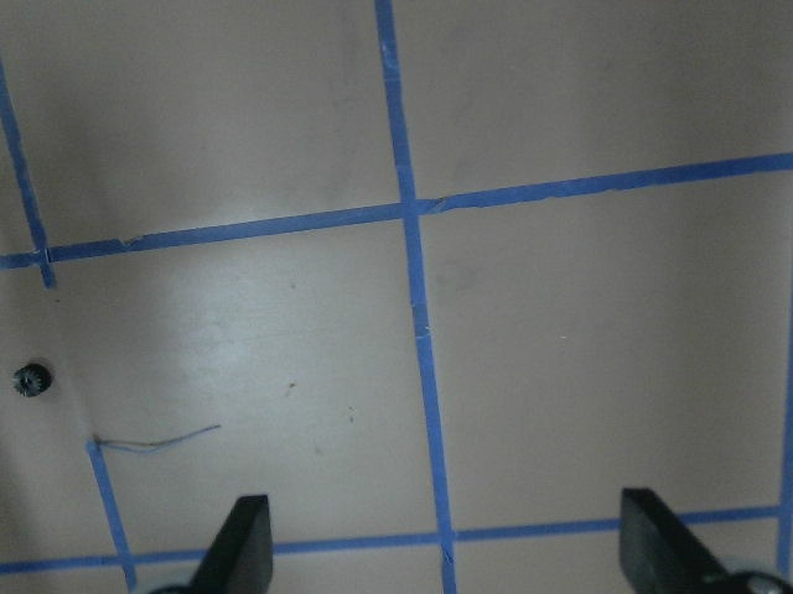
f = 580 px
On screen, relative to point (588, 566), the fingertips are higher.
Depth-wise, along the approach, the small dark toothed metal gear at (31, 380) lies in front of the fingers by 9.4 inches.
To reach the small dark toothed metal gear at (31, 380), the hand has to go left.
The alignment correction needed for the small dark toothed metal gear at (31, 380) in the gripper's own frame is 10.6 inches to the left and 1.1 inches down.
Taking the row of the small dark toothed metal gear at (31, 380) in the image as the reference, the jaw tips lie below it.
